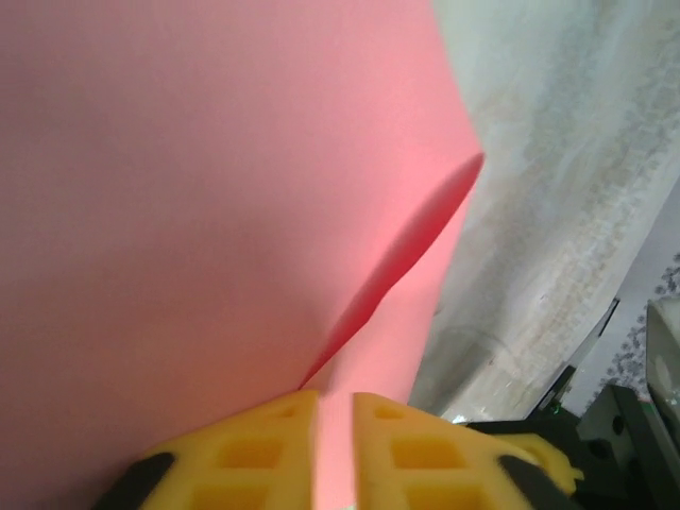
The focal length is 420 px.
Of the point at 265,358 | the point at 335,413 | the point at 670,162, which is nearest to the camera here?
the point at 265,358

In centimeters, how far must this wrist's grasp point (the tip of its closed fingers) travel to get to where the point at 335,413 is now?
0.8

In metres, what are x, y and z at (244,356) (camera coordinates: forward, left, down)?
(0.071, 0.015, 0.017)

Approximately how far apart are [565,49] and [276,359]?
0.373 feet

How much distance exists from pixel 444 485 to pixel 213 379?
3.9 cm

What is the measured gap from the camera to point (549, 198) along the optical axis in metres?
0.165

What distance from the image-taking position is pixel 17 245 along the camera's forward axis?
0.042m

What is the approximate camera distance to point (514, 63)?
0.322 feet

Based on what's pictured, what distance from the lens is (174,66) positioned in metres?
0.045

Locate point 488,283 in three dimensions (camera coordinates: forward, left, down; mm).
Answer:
(156, -58, 9)

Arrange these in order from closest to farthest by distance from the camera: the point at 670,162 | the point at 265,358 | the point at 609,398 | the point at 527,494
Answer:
the point at 527,494 < the point at 265,358 < the point at 609,398 < the point at 670,162

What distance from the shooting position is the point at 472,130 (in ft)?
0.319

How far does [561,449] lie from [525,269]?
0.078 m

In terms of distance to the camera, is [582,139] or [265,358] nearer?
[265,358]

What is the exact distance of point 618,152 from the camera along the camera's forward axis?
0.217 meters

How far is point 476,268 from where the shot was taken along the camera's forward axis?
5.49 inches

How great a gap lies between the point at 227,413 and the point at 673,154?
0.469 metres

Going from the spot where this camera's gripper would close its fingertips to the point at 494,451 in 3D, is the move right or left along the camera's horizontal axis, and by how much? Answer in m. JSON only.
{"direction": "right", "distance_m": 0.024}

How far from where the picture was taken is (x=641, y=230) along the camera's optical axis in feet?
1.516

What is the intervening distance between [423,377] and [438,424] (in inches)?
3.09

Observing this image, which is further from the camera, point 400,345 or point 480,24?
point 400,345

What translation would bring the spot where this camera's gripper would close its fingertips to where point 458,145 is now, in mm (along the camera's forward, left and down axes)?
(1, -28, -60)

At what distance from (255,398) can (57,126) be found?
5.6 centimetres

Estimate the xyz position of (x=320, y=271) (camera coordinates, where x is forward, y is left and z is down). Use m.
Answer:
(0.076, 0.002, 0.002)

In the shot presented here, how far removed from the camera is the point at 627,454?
5.09 inches

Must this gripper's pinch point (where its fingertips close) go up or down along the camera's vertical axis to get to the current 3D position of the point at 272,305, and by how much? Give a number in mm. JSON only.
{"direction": "up", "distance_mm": 26}

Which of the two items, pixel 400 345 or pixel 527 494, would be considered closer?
pixel 527 494
